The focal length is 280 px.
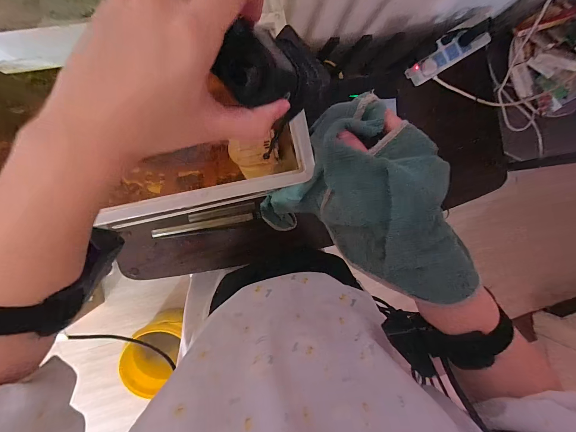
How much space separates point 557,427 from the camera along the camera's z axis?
0.21 meters

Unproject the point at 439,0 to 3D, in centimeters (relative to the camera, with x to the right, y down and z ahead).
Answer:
(33.9, -48.2, 62.1)

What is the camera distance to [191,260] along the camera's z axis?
64.0 centimetres

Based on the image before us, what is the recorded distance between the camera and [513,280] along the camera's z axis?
83.0 centimetres

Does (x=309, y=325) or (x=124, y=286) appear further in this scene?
(x=124, y=286)

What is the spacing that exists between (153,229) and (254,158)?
355 millimetres

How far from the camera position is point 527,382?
0.25 meters

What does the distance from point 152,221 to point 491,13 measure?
0.94m

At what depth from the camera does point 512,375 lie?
25.4 centimetres

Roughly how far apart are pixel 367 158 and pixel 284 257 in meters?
0.47

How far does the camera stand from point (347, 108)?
0.798 ft

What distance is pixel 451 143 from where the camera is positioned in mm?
793

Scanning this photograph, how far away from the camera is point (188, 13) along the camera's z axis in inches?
5.05

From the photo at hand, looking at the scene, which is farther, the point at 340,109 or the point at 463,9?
the point at 463,9

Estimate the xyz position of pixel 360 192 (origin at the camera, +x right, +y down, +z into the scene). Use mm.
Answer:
(58, -19, 224)

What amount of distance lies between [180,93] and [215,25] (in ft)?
0.12

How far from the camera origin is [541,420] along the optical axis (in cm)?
21.9

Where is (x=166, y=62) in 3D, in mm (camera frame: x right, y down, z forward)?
(-60, -75, 136)

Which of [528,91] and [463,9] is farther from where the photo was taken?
[528,91]

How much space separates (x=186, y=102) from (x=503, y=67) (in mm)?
858

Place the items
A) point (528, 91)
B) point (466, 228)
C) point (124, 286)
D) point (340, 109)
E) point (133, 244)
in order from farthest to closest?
point (124, 286), point (466, 228), point (528, 91), point (133, 244), point (340, 109)

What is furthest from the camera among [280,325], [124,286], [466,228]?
[124,286]

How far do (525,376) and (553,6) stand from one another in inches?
35.69
